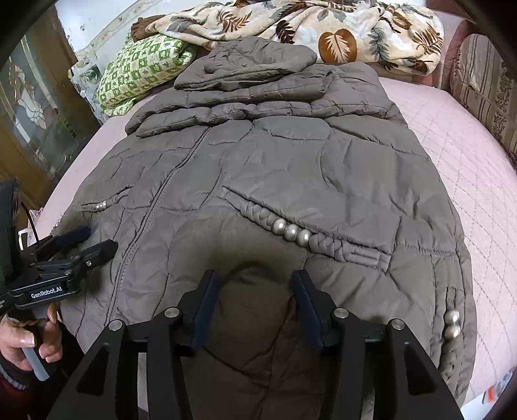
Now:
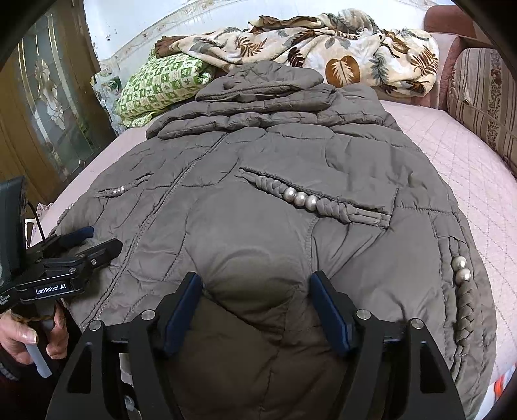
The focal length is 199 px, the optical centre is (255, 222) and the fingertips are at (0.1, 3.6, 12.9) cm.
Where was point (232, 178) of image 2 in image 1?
[215, 200]
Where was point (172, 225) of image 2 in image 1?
[154, 265]
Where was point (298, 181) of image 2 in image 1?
[289, 211]
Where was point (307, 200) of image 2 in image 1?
[299, 235]
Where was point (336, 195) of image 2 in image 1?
[332, 230]
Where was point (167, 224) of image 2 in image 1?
[148, 262]
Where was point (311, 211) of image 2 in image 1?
[302, 246]
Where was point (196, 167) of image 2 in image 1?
[175, 180]
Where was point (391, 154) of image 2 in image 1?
[396, 167]
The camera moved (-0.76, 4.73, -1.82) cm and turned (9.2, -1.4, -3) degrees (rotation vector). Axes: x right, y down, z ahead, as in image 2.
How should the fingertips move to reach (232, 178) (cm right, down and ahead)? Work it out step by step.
Same point in image 1: (215, 200)
Lens distortion: small
Without the rotation = (215, 200) rotated by (-9.2, 1.4, 3) degrees = (221, 230)
Shift in y = 230 − 178 = 52 px
Pixels from centre = 230 − 222 = 8 px
Depth = (focal length × move down − pixels from centre × move ahead) / shift = (199 × 4.73 − 8 × (-1.82)) / 52 = (941.27 − (-14.56)) / 52 = 955.83 / 52 = 18.4 cm
Right of the camera ≈ -2.2 cm
Down from the camera ≈ -4.2 cm
From the fingertips = (right, down, depth) − fingertips = (-2.2, -4.2, 18.4) − (0.1, 3.6, 12.9) = (-2.3, -7.8, 5.5) cm
Between the fingers? no
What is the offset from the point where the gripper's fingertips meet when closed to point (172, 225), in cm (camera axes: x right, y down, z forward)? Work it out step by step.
Same point in image 1: (154, 265)
Lens distortion: large, but it mostly cancels out here
Without the rotation = (154, 265) rotated by (-9.2, 1.4, 3) degrees = (152, 294)
Shift in y = 294 − 225 = 69 px
Pixels from centre = 294 − 222 = 72 px
Depth = (focal length × move down − pixels from centre × move ahead) / shift = (199 × 4.73 − 72 × (-1.82)) / 69 = (941.27 − (-131.04)) / 69 = 1072.31 / 69 = 15.5 cm
Right of the camera ≈ -6.9 cm
Down from the camera ≈ 0.3 cm
From the fingertips = (right, down, depth) − fingertips = (-6.9, 0.3, 15.5) − (0.1, 3.6, 12.9) = (-7.0, -3.3, 2.6) cm
Between the fingers? no
